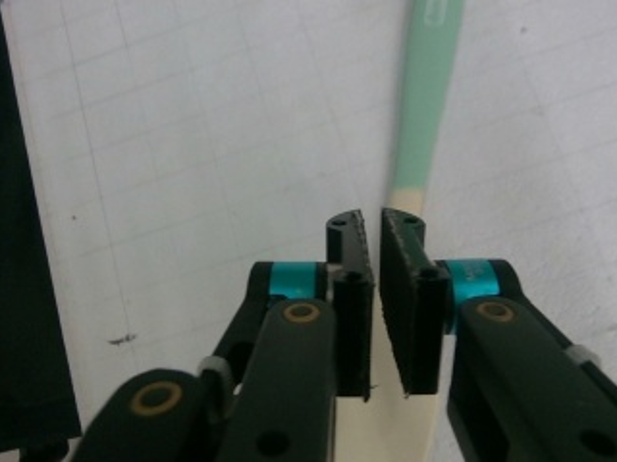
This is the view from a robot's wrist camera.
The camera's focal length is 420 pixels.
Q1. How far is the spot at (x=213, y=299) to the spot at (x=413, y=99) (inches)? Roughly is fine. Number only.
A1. 4

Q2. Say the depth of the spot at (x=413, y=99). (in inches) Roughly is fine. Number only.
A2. 6

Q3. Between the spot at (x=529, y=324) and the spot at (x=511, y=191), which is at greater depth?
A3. spot at (x=511, y=191)

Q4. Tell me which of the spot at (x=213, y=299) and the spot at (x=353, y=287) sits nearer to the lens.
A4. spot at (x=353, y=287)

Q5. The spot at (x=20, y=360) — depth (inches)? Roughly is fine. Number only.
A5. 11

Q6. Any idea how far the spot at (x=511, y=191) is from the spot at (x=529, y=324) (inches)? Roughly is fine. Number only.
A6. 4

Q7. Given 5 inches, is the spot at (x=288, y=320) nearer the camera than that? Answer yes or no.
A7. yes

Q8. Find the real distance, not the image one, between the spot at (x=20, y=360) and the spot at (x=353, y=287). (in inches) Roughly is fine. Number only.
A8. 12

